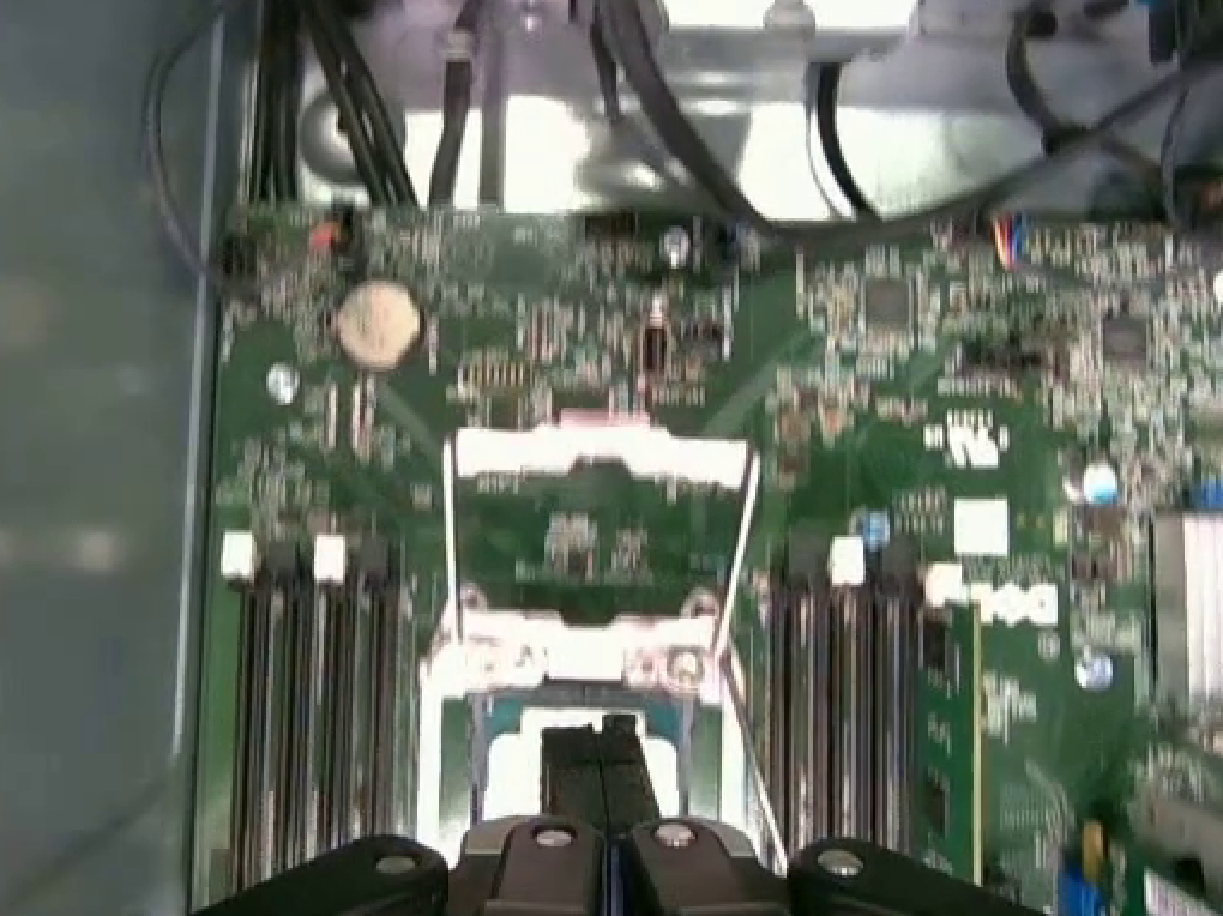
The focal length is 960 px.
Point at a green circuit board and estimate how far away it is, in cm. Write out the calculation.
Pixel: (540, 459)
Endpoints: (214, 554), (1154, 562)
Size in pixels = sqrt((1154 - 214)^2 + (562 - 554)^2) = 940 px
True size ≈ 21.9 cm
Distance = focal length * true size / size in pixels = 960 * 21.9 / 940 = 22.4 cm
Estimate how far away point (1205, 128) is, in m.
0.240
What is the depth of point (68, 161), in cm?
16.5
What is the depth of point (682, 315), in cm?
23.1
